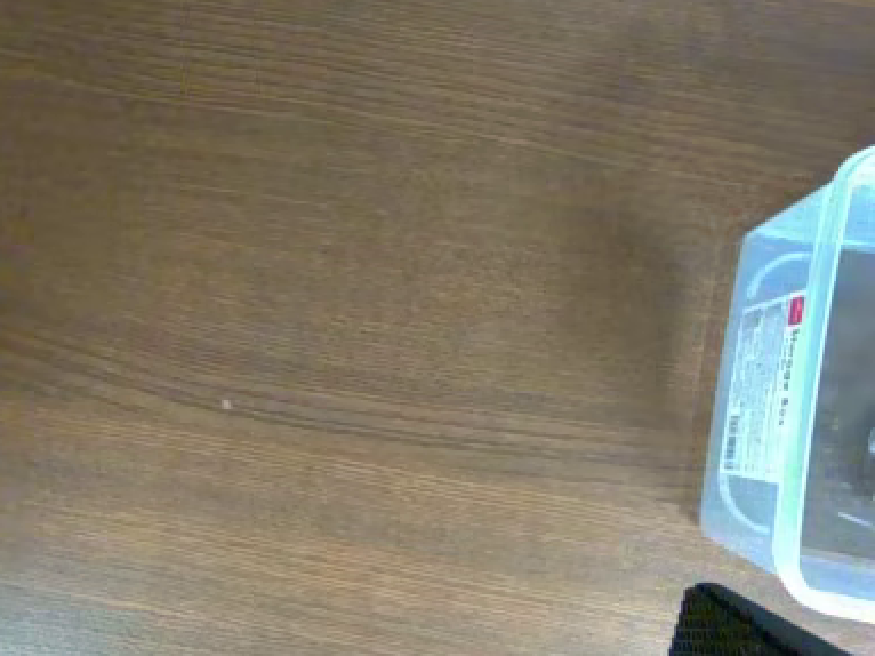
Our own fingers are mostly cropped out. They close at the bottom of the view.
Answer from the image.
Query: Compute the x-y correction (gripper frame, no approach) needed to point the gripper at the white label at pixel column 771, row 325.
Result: Right by 194 mm; down by 54 mm
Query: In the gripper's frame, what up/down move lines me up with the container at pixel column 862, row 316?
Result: Down by 72 mm
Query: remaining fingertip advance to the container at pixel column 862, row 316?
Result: 283 mm
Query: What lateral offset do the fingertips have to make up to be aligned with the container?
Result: Right by 276 mm
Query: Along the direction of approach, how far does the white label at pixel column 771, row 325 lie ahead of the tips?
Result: 228 mm
